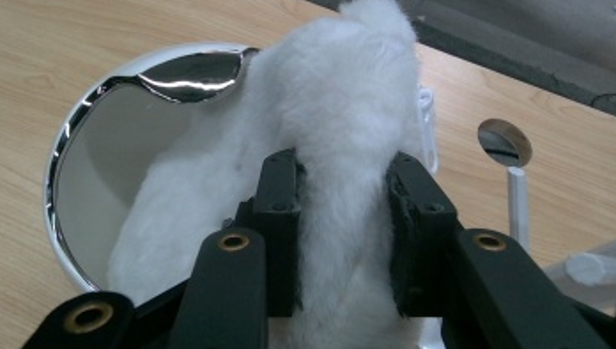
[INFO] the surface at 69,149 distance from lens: 142 mm
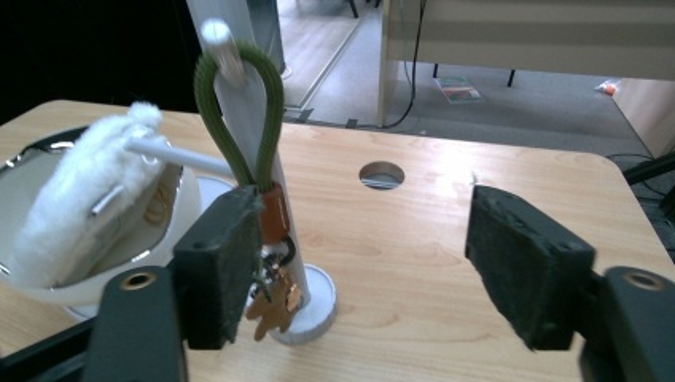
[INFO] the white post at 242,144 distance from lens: 144 mm
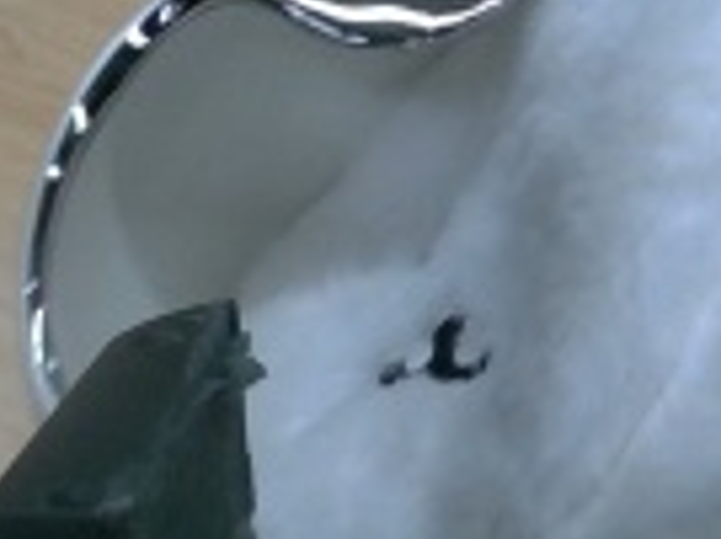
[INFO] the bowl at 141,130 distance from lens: 187 mm
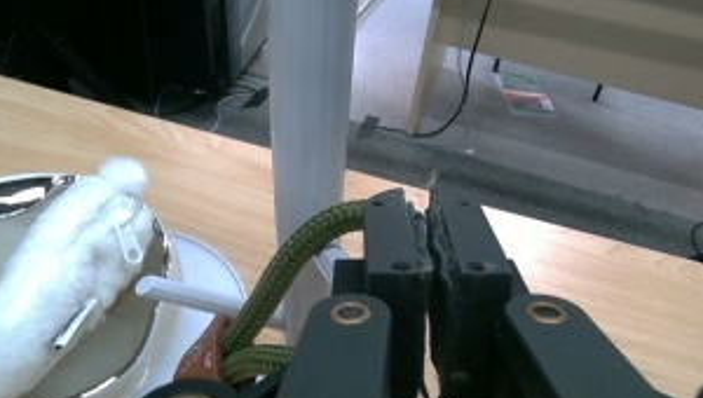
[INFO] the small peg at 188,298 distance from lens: 165 mm
